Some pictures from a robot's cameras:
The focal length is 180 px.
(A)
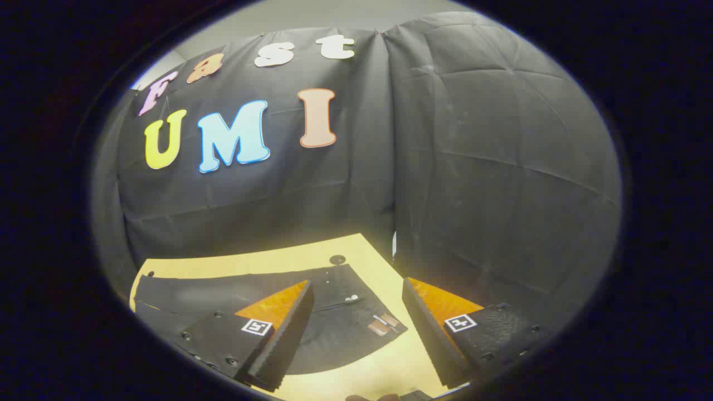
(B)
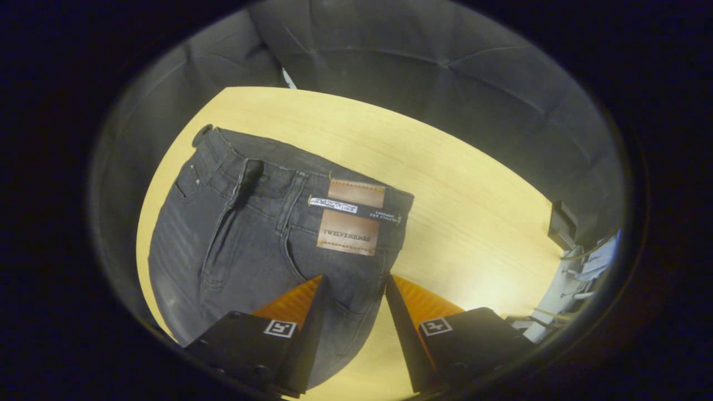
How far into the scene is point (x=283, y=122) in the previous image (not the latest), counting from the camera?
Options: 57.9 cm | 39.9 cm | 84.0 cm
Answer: 57.9 cm
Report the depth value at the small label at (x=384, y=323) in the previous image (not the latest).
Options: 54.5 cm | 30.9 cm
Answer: 30.9 cm
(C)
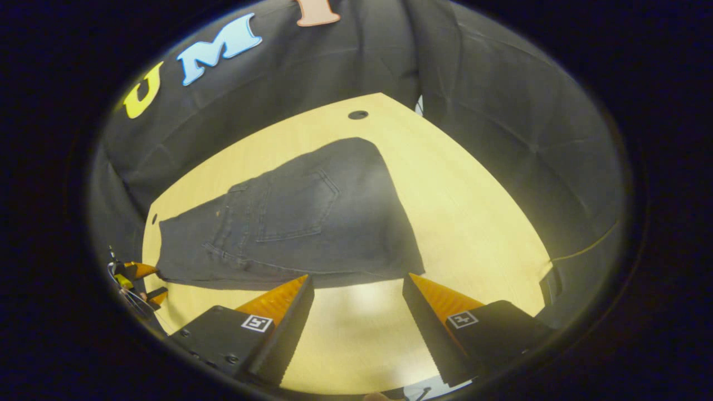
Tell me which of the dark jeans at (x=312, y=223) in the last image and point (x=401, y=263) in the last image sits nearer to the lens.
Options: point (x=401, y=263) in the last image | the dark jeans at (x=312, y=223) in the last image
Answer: point (x=401, y=263) in the last image
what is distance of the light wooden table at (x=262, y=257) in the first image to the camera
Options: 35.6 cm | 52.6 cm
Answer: 52.6 cm
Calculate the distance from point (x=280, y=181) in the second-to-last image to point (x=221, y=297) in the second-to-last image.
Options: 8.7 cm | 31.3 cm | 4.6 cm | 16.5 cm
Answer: 16.5 cm
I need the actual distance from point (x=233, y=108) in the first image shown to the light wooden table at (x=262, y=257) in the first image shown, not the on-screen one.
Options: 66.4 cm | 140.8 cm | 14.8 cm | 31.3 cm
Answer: 66.4 cm
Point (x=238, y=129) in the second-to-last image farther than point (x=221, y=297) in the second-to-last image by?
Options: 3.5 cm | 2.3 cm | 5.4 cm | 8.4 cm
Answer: 5.4 cm
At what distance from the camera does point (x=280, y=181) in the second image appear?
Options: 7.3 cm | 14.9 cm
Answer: 14.9 cm
